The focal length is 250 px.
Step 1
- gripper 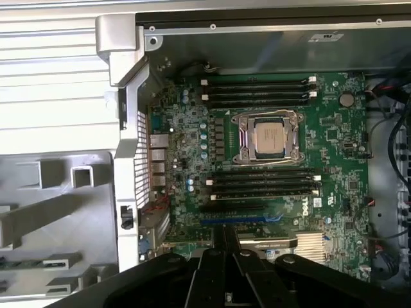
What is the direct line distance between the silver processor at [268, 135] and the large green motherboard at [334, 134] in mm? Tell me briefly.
Looks like 95 millimeters.
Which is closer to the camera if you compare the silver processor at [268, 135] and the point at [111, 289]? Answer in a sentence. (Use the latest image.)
The point at [111, 289] is closer to the camera.
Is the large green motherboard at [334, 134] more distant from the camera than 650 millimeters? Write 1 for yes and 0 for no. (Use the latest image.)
0
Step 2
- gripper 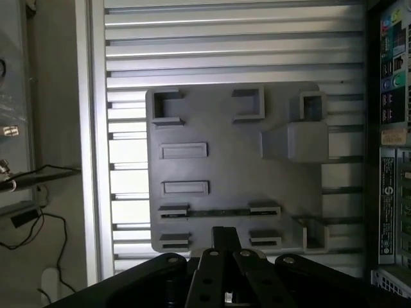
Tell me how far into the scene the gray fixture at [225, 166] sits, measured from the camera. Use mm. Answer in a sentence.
The gray fixture at [225, 166] sits about 315 millimeters away.
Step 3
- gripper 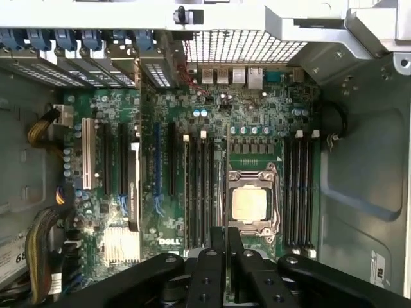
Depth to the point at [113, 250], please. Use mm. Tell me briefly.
Roughly 314 millimeters from the viewpoint.
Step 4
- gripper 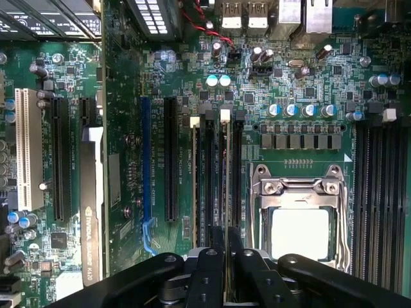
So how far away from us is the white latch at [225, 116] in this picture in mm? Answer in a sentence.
That's 167 millimeters.
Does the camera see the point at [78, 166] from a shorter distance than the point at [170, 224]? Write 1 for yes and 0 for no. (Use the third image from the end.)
0
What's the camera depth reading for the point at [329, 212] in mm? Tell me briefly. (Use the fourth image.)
188 millimeters, roughly.
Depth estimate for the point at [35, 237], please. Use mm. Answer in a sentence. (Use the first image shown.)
Its depth is about 372 millimeters.
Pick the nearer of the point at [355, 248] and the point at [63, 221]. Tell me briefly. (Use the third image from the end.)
Closer: the point at [355, 248]
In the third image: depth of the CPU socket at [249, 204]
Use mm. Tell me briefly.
Depth: 313 millimeters.
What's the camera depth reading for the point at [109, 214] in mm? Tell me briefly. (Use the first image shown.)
375 millimeters or so.
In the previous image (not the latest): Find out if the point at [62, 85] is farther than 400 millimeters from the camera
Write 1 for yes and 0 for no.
0
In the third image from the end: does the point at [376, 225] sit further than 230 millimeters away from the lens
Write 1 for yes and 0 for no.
1
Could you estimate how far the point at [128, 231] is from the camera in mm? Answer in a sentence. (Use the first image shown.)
The camera is 209 millimeters from the point at [128, 231].
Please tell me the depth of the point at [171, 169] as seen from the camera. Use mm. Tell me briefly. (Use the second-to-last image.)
Depth: 315 millimeters.
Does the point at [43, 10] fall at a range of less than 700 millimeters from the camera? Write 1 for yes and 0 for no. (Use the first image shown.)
1
